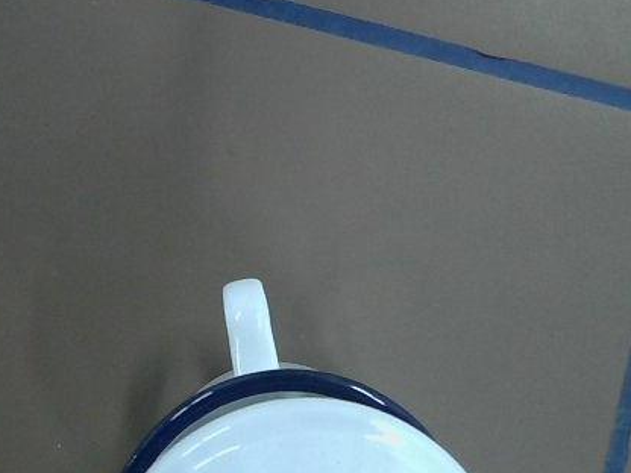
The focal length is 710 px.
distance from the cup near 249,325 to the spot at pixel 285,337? ~2.9 inches
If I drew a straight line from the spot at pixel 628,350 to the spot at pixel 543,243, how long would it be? ~2.4 inches
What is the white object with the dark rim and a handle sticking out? It looks like a white mug or cup.
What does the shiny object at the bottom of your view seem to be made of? Probably enamelled metal.
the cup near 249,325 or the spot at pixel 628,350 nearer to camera The cup near 249,325
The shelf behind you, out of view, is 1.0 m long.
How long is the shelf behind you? 1.0 m
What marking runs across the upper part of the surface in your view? A straight blue strip that looks like tape runs across it at a slant.
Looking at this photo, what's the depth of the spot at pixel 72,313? ~11.6 inches
